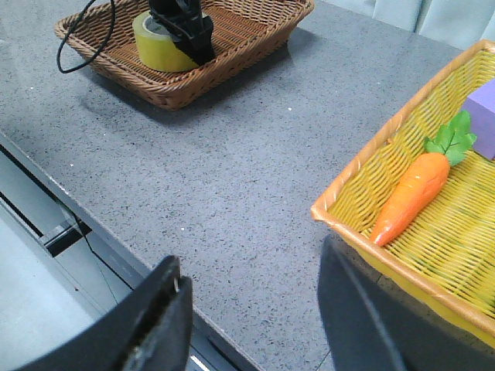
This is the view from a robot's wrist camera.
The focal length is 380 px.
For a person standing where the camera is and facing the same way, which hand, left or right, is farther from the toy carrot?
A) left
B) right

A

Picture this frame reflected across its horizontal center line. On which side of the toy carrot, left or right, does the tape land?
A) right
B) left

B

